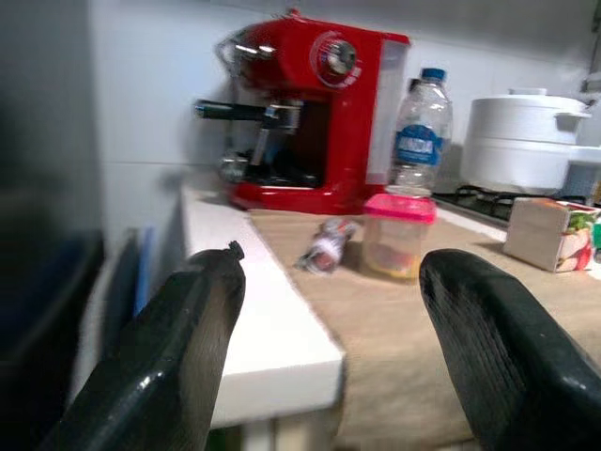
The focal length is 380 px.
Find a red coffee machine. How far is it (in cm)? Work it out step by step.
Location: (326, 79)
Edge pixels: (280, 209), (312, 20)
Apparent size = sqrt((312 - 280)^2 + (209 - 20)^2) = 192 px
Actual size ≈ 26.4 cm
Distance = focal length * actual size / apparent size = 380 * 26.4 / 192 = 52.2 cm
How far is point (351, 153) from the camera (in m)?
0.584
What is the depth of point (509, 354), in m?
0.062
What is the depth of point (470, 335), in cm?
7.6
